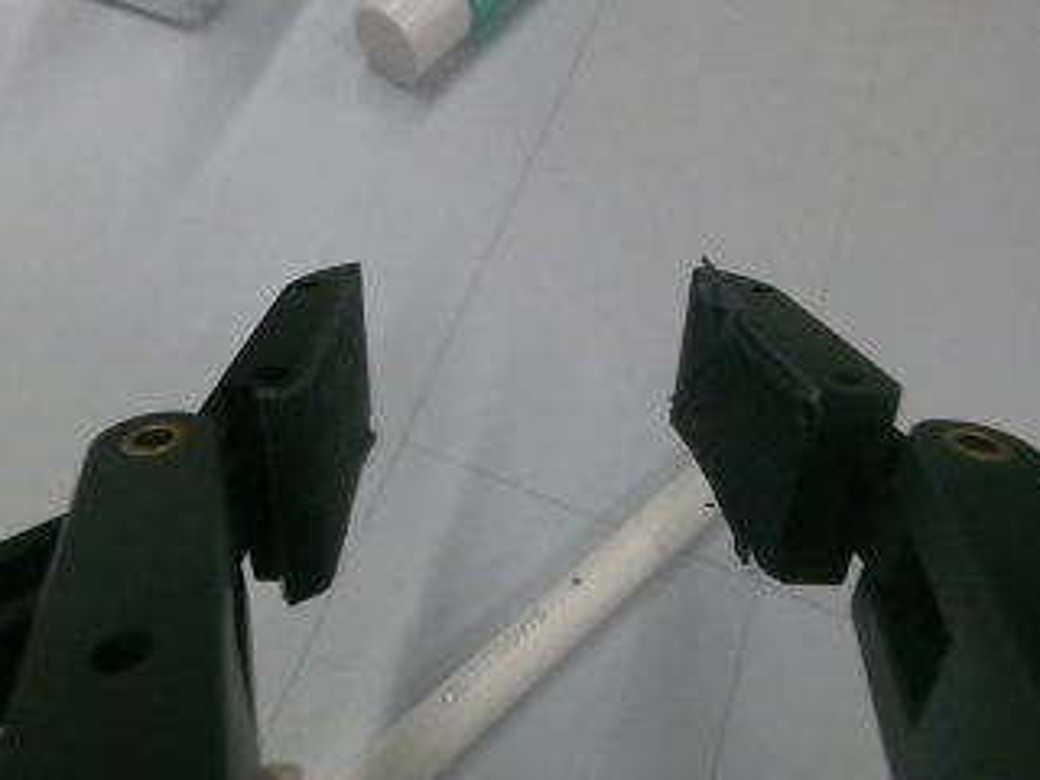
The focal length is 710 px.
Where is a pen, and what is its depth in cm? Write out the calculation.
Location: (554, 625)
Endpoints: (513, 622), (554, 668)
Size in the image = sqrt((554 - 513)^2 + (668 - 622)^2) = 62 px
Actual size: about 1.4 cm
Distance = focal length * actual size / size in the image = 710 * 1.4 / 62 = 16.0 cm
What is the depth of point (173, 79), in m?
0.22
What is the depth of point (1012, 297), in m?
0.20
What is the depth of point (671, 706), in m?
0.16
